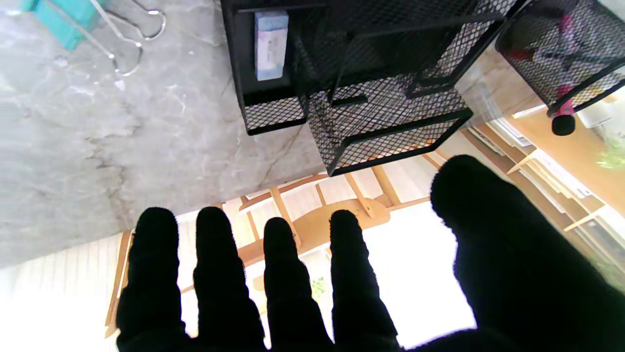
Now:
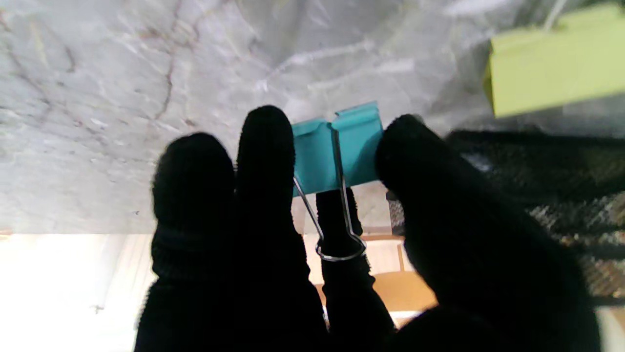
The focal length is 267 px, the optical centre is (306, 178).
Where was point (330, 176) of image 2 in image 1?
moved
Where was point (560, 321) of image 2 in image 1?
on the gripper
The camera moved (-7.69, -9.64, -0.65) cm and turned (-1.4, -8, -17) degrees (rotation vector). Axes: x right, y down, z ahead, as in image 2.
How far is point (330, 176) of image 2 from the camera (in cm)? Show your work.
Match in image 1: it moved, so can't triangulate
Depth ≈ 11.2 cm
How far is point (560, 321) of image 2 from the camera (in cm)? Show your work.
Match in image 1: it moves with the camera, so can't triangulate
Depth ≈ 5.2 cm
